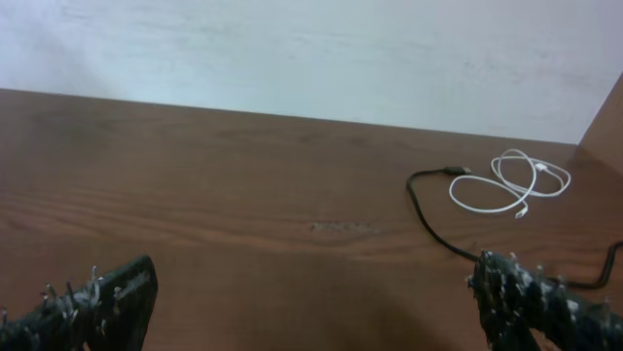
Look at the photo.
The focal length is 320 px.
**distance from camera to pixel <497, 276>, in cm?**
From where the picture was taken, pixel <497, 276> is about 8.0 cm away.

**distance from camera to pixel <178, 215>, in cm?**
From where the picture was taken, pixel <178, 215> is about 35.4 cm away.

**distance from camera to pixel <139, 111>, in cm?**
From where the picture was taken, pixel <139, 111> is about 57.3 cm away.

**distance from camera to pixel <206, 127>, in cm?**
From where the picture was taken, pixel <206, 127> is about 54.7 cm away.

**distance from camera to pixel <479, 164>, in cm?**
From where the picture was taken, pixel <479, 164> is about 52.8 cm away.

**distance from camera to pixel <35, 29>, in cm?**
From where the picture was taken, pixel <35, 29> is about 54.4 cm away.

